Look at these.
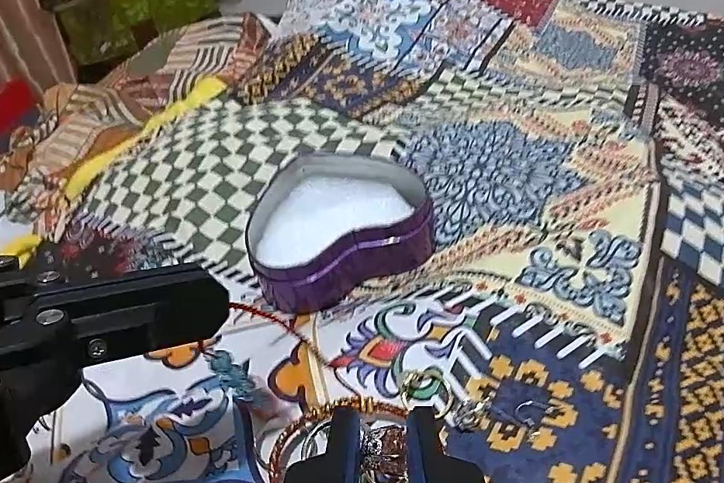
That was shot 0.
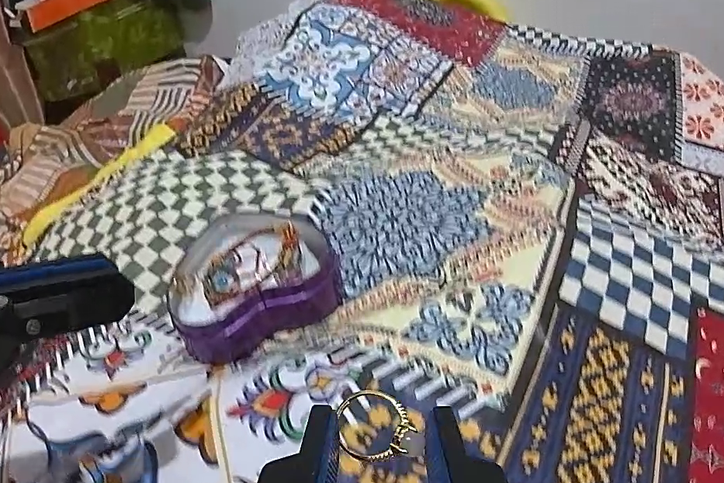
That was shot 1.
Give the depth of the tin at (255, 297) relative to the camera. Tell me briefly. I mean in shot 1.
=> 251 millimetres or so.
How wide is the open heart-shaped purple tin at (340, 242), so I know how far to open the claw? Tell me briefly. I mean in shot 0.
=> Maybe 101 millimetres.
